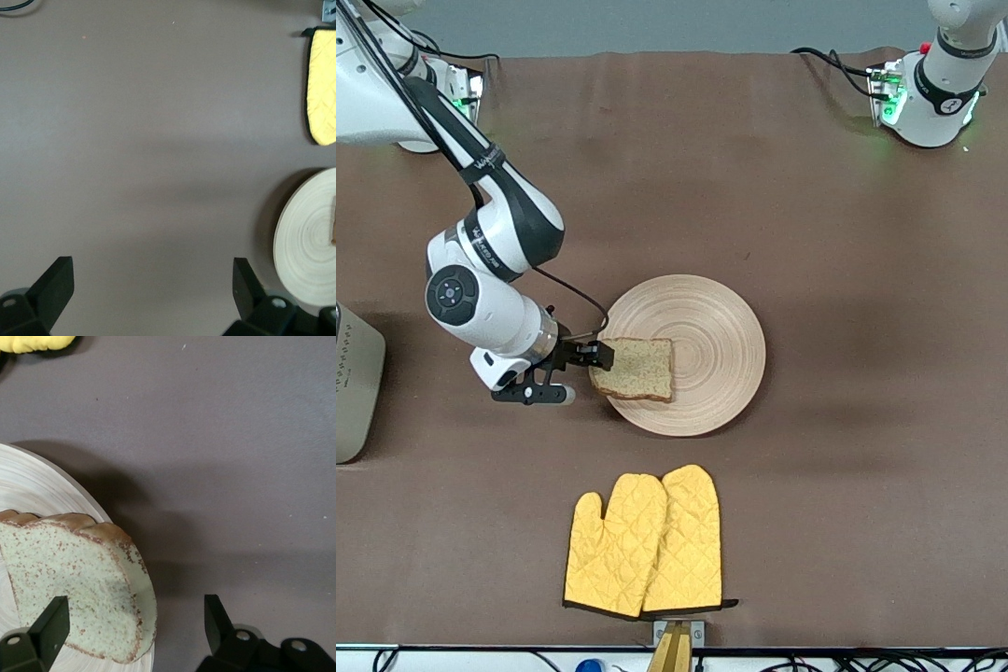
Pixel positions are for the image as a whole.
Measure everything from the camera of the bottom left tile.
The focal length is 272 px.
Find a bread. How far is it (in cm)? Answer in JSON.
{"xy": [76, 573], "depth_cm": 16.9}
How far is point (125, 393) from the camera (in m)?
0.204
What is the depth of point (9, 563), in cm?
20.0
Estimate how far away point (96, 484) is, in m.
0.225
